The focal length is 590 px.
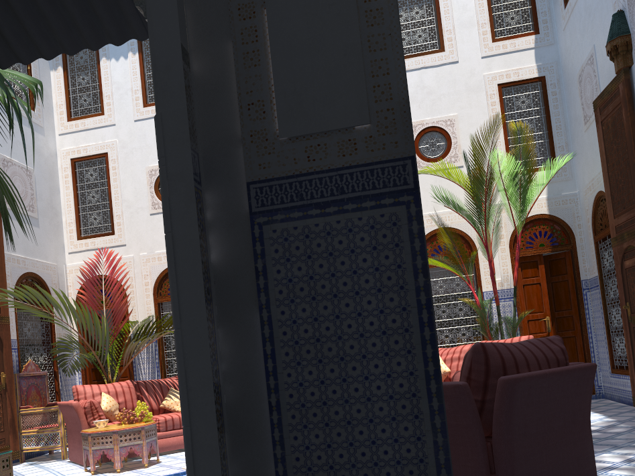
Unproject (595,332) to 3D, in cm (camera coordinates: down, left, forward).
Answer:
(93, -276, 574)

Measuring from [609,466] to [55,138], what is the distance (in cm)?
673

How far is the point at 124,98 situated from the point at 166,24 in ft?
19.8

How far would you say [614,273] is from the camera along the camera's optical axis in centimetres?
518

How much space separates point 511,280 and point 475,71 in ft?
7.30

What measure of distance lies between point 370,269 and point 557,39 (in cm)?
570

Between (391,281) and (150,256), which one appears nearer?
(391,281)

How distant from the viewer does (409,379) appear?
1.53 metres

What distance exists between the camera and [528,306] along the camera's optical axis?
5.94 meters

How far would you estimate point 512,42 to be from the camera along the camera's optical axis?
6442 millimetres

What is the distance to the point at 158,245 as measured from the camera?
673cm

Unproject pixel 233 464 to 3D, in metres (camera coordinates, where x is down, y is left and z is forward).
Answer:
(0.63, 0.24, 1.58)

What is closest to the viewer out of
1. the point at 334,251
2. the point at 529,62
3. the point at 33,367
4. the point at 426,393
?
the point at 426,393

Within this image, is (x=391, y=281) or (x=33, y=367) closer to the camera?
(x=391, y=281)

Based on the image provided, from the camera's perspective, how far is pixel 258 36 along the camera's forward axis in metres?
1.78

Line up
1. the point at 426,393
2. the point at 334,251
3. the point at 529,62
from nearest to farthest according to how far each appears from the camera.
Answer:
the point at 426,393 < the point at 334,251 < the point at 529,62

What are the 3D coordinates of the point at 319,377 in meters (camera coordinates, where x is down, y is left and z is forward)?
(0.38, -0.01, 1.57)

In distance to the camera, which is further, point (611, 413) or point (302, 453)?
point (611, 413)

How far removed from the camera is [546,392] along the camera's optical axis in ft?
6.99

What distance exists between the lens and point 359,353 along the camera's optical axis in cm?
156

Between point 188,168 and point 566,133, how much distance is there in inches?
220

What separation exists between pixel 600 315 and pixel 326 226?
4807mm

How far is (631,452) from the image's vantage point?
3.02 m
